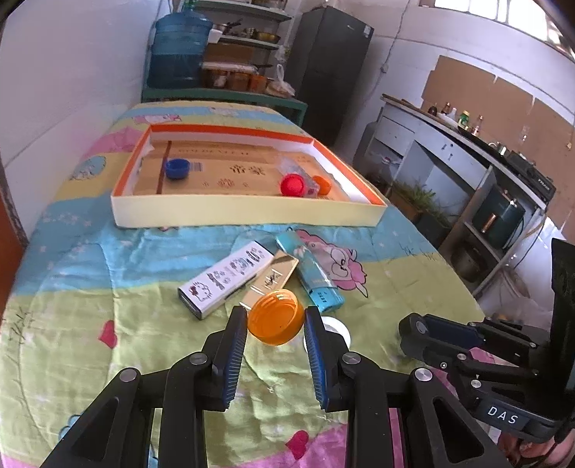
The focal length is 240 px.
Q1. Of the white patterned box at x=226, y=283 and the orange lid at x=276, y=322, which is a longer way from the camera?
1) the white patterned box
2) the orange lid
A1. 1)

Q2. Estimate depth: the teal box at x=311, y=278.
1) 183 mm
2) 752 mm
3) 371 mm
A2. 1)

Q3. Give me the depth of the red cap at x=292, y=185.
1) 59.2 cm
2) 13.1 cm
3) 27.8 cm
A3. 3)

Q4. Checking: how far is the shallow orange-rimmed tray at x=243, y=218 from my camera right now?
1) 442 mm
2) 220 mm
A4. 2)

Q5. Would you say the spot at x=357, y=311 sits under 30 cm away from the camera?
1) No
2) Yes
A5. 2)

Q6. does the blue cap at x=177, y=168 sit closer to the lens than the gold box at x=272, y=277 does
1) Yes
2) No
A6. 2)

